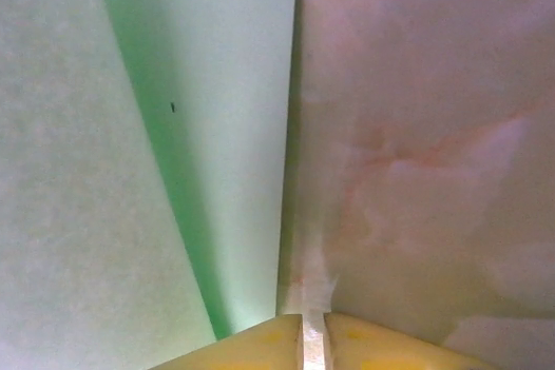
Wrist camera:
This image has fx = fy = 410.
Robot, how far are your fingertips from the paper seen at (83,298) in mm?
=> 49
